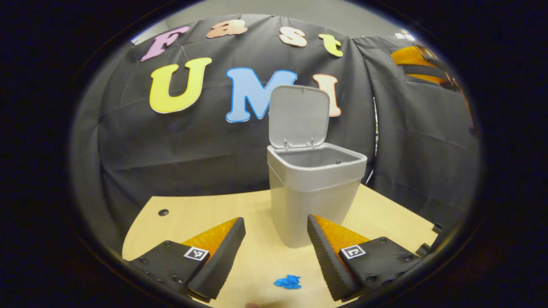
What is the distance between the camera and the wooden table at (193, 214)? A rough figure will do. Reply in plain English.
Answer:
The depth of the wooden table at (193, 214) is 46cm.
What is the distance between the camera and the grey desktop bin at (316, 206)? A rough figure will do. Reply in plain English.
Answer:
The depth of the grey desktop bin at (316, 206) is 28cm.
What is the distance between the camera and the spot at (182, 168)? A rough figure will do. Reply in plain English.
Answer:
The depth of the spot at (182, 168) is 61cm.
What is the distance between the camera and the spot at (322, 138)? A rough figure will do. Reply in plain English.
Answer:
The depth of the spot at (322, 138) is 48cm.
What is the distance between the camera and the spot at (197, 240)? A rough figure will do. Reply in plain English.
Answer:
The depth of the spot at (197, 240) is 8cm.
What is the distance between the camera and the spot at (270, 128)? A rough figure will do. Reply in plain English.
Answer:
The depth of the spot at (270, 128) is 41cm.
